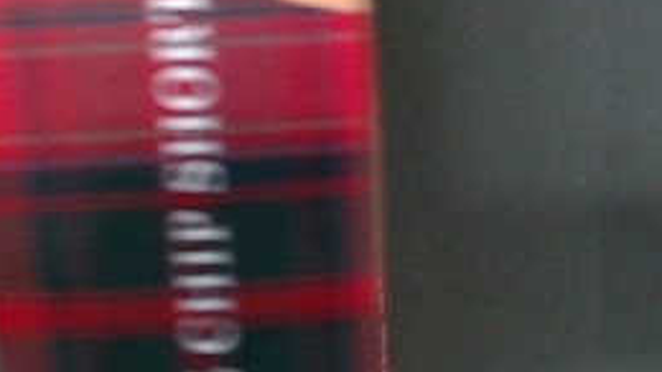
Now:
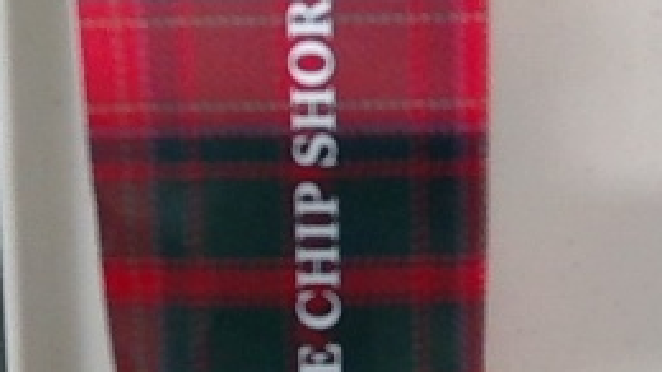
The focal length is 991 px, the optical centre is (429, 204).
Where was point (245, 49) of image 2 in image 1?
moved
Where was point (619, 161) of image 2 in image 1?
out of view
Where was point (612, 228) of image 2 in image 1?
out of view
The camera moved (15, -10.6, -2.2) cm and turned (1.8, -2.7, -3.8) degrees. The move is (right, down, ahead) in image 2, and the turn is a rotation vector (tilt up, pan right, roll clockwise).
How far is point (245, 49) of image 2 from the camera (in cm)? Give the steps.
Match in image 1: it moved, so can't triangulate
Depth ≈ 8.8 cm
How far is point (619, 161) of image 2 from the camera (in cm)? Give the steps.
Match in image 1: out of view, so can't triangulate
Depth ≈ 18.6 cm
